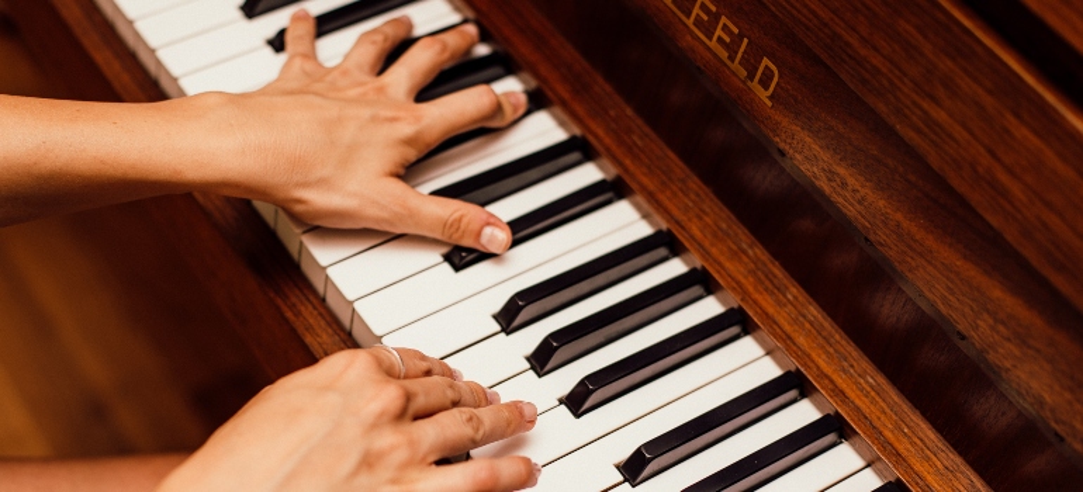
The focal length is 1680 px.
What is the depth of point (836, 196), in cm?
75.0
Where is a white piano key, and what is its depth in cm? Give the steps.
Position in the image: (622, 409)
Endpoints: (478, 457), (763, 347)
Size in the image = sqrt((763 - 478)**2 + (457 - 347)**2) = 305 px
Real size ~ 13.9 cm
Distance from the camera = focal length * real size / size in the image = 1680 * 13.9 / 305 = 76.6 cm
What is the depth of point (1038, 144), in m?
0.67
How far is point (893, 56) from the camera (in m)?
0.70
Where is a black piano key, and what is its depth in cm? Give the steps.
Position in the image: (651, 363)
Endpoints: (564, 405), (743, 316)
Size in the image = sqrt((743 - 564)**2 + (405 - 316)**2) = 200 px
Real size ~ 9.2 cm
Distance from the camera = focal length * real size / size in the image = 1680 * 9.2 / 200 = 77.3 cm
